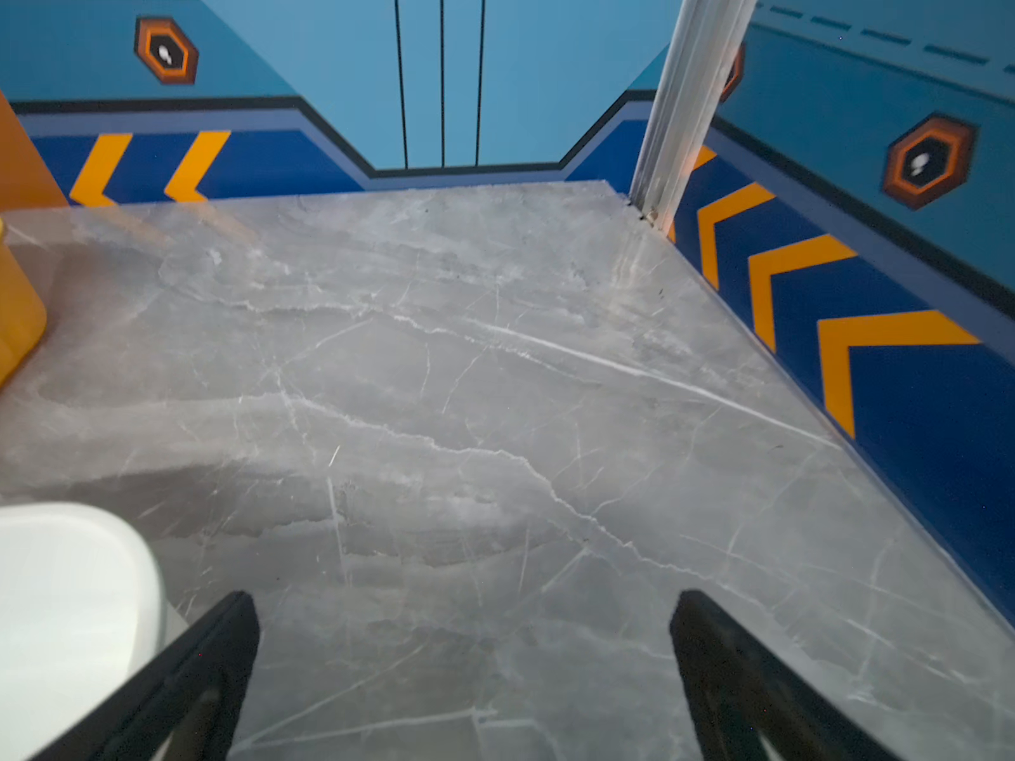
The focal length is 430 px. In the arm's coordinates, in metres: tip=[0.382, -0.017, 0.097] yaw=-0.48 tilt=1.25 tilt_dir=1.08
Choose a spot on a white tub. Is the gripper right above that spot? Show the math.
White tub: at (0, 593)
Spot straight below the gripper: (452, 697)
Error right in the picture ~ -0.158 m
Error up in the picture ~ 0.024 m
Picture right, in the arm's axes = (cos(yaw), sin(yaw)) = (cos(-0.48), sin(-0.48)) = (0.887, -0.462)
Picture up, in the arm's axes = (-sin(yaw), cos(yaw)) = (0.462, 0.887)
Move = error right * picture right + error up * picture up = -0.158 * (0.887, -0.462) + 0.024 * (0.462, 0.887) = (-0.129, 0.094) m
New position = tip + move = (0.382, -0.017) + (-0.129, 0.094) = (0.253, 0.077) m
Distance to move = sqrt((-0.129)**2 + 0.094**2) = 0.160 m
Lined up (within 0.02 m)? 0.160 >= 0.02, so no
